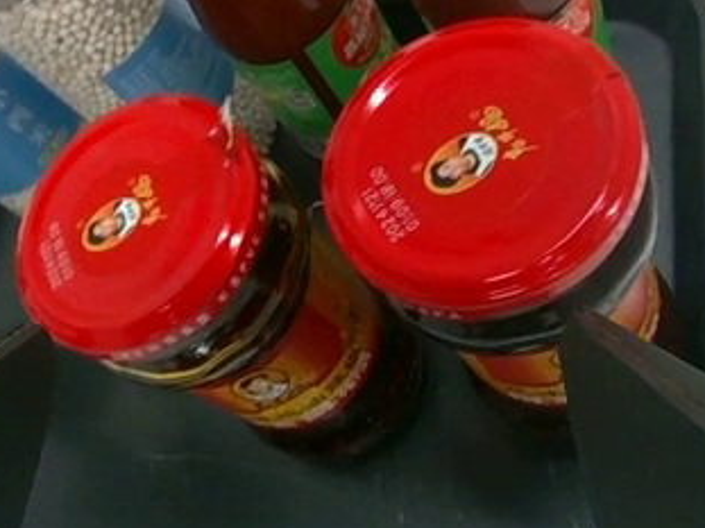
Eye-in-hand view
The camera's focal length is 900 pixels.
Prompt: how far away is the point at 663,424 from the point at 293,293
Use inches. No need to be exact. Reply in plain English.
Response: The point at 293,293 and the point at 663,424 sit about 5 in from each other.

Prompt: how far away is the point at 338,356 from the point at 143,295
Use inches. No need to be exact. Reply in plain English.
Response: The point at 143,295 and the point at 338,356 sit about 3 in from each other.

Prompt: how far away is the point at 418,397 from the point at 572,293
Use inches. No need to be exact. Reply in plain English.
Response: The point at 572,293 and the point at 418,397 sit about 5 in from each other.

